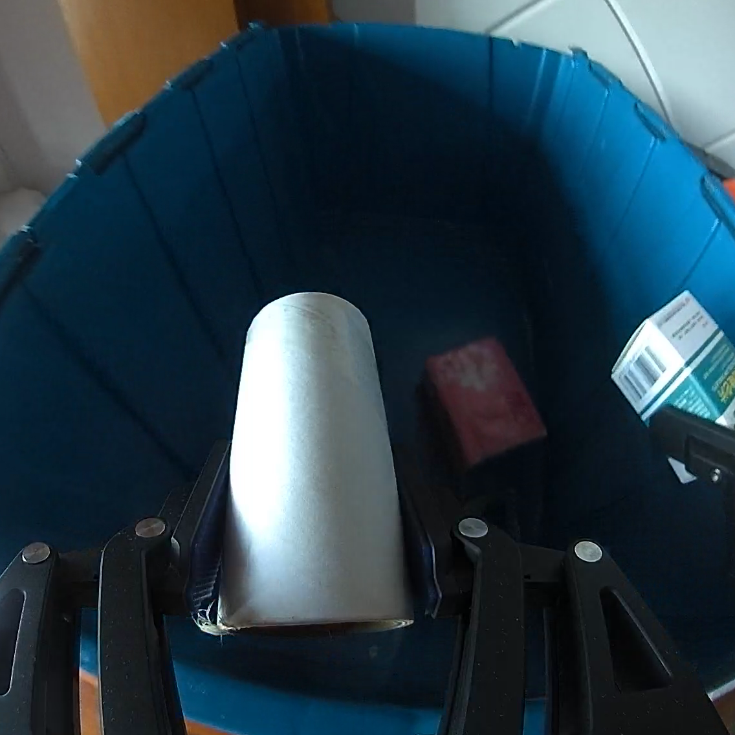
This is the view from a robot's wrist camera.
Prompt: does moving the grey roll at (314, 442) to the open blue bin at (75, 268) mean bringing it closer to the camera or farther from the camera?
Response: Farther

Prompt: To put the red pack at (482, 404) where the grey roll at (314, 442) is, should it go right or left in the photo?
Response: Left

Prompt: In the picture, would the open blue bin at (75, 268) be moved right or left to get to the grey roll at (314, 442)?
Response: Right

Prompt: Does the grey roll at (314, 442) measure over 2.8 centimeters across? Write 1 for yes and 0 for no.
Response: 1

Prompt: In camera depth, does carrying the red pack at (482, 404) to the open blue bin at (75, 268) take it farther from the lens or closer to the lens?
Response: Closer

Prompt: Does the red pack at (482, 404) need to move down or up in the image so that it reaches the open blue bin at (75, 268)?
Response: Up

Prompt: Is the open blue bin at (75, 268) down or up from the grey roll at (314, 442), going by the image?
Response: Up

